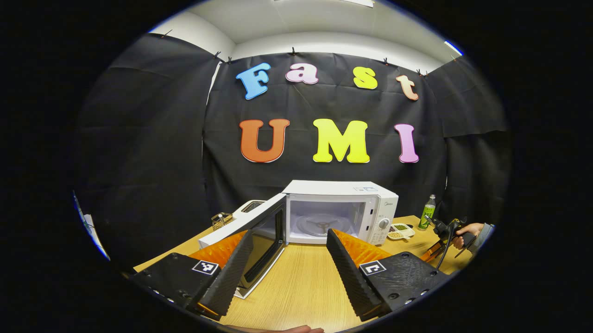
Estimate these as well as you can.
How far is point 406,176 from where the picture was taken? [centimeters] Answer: Approximately 73.1 centimeters.
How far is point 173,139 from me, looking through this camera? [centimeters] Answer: Approximately 60.9 centimeters.
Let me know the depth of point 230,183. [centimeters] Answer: Approximately 84.3 centimeters.
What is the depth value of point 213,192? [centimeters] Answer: Approximately 84.7 centimeters.
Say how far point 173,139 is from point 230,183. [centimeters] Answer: Approximately 46.7 centimeters.
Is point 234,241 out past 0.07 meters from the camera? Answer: Yes.
